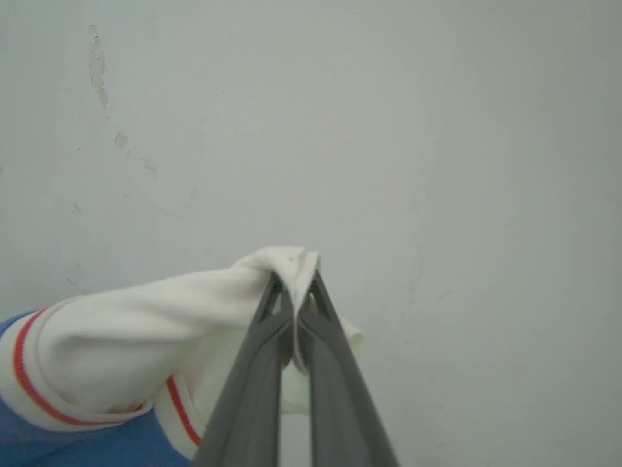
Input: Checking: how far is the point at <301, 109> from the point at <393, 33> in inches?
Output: 4.3 inches.
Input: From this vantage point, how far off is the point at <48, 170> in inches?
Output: 13.9 inches.
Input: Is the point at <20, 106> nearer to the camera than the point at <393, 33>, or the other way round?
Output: The point at <393, 33>.
